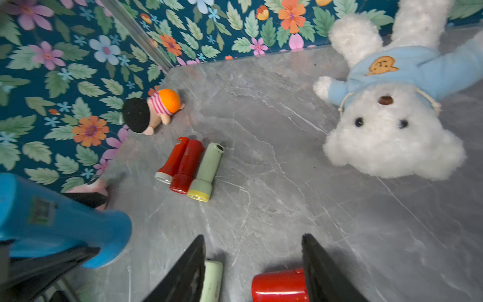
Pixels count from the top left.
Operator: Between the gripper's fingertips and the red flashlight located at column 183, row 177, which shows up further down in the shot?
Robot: the gripper's fingertips
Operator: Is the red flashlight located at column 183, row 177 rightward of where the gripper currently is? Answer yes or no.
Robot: no
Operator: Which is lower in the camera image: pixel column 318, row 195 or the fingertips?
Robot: the fingertips
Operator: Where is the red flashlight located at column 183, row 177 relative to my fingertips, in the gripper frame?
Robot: left 0.149 m / down 0.139 m / forward 0.247 m
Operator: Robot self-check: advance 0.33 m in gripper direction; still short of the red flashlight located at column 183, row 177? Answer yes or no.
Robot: no
